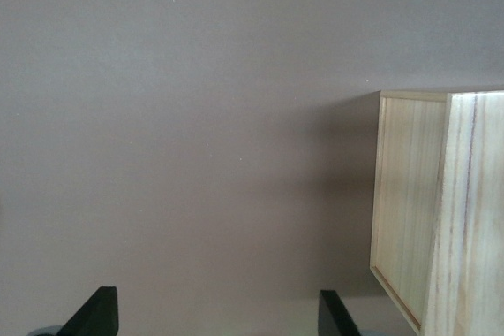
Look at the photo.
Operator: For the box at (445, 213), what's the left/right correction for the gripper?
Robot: right by 10.6 inches
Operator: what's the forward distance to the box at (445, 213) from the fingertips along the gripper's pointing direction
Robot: 10.5 inches
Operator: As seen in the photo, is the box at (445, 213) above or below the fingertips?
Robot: above
